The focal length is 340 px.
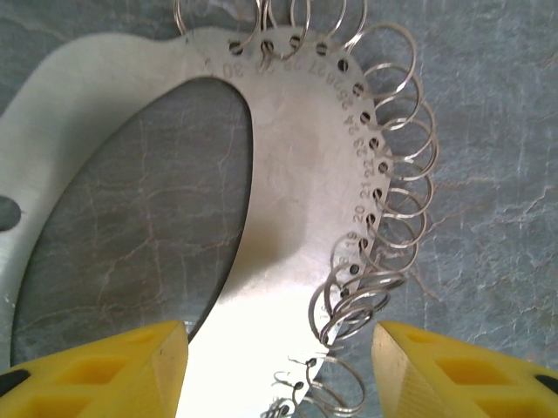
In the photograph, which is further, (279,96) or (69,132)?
(279,96)

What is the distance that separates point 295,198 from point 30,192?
0.247 feet

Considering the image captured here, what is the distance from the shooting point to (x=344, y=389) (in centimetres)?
13.9

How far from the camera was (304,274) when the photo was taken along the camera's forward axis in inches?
4.83

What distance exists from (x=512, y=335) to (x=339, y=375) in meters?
0.11

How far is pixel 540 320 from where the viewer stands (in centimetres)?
18.9

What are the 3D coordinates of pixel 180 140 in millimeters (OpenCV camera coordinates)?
(-27, -20, 99)

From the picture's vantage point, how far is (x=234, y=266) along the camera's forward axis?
0.11m

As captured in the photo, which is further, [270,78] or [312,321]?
[312,321]

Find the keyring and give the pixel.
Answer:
[371,219]

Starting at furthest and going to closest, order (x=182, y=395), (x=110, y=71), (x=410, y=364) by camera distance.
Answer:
(x=182, y=395), (x=110, y=71), (x=410, y=364)

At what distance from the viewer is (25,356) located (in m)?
0.09

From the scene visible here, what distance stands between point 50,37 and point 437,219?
0.15 meters

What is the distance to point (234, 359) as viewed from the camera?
0.12m

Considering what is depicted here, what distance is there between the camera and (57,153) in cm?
8.8

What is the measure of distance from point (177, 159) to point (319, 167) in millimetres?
48

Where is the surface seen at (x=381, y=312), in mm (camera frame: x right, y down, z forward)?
(44, 42, 140)

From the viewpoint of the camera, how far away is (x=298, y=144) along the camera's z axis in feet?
0.37
